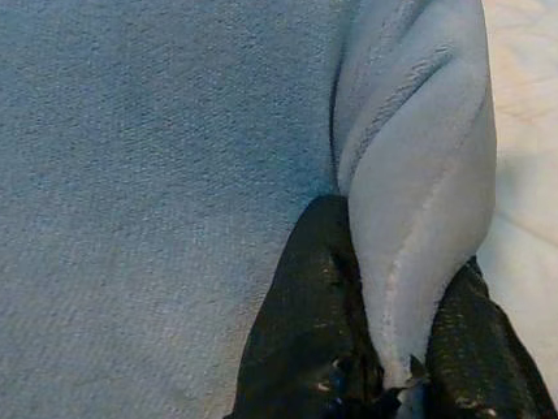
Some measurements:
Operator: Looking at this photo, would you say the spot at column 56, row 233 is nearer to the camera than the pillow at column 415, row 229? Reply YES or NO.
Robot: NO.
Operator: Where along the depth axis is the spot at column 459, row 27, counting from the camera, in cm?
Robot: 8.8cm from the camera.
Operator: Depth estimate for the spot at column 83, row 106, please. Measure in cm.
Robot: Looks like 10.2cm.
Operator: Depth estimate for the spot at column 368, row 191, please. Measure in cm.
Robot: Close to 8.1cm.
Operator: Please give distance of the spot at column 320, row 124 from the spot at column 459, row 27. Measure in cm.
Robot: Estimated: 3.0cm.
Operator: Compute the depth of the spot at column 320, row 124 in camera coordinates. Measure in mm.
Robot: Maybe 99mm.
